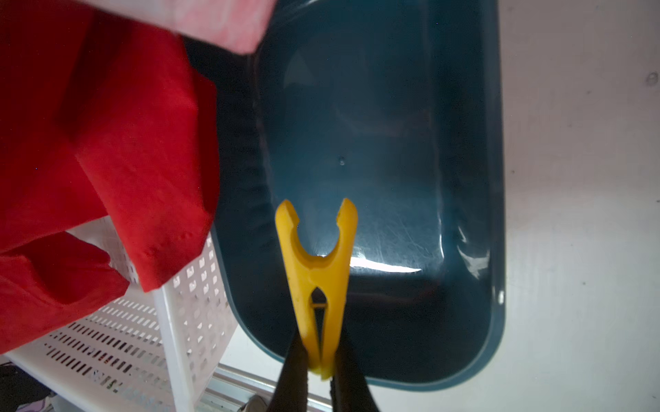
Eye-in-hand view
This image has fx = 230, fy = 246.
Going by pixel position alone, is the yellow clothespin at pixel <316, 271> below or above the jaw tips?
Above

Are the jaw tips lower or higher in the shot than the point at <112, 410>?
Higher

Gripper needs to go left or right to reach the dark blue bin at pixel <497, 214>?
Right

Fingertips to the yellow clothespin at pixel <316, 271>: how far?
3.5 cm

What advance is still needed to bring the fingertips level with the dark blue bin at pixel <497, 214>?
2.4 cm

